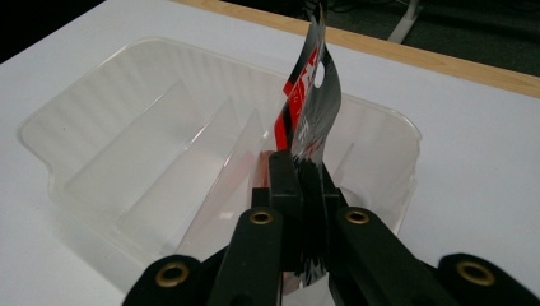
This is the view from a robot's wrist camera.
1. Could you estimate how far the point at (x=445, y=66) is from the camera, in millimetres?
345 millimetres
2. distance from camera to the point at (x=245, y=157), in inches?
8.3 inches
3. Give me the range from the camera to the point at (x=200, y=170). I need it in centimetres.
22.6 centimetres
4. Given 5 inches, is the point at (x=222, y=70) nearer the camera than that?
no
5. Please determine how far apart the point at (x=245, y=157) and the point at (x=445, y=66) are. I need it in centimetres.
29.5 centimetres
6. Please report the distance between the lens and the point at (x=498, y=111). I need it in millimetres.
275 millimetres
